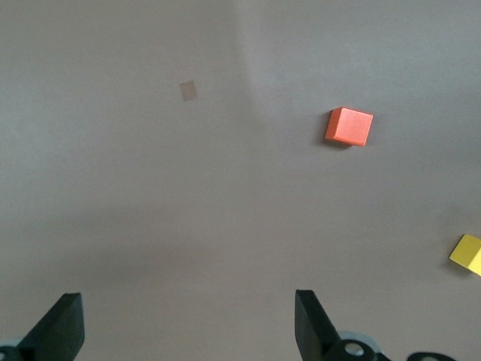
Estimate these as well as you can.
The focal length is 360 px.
<question>Before grasping the orange cube at pixel (350,125), does the gripper need to go left? Answer yes or no.</question>
<answer>No</answer>
<question>Which way, up or down in the wrist camera picture, should the jaws move so they point straight at the orange cube at pixel (350,125)? Reply in plain English.</question>
<answer>Should be up.</answer>
<question>The orange cube at pixel (350,125): how far in front of the fingers, along the direction the hand points in meters? Reply in plain English.</question>
<answer>0.386 meters or so.</answer>
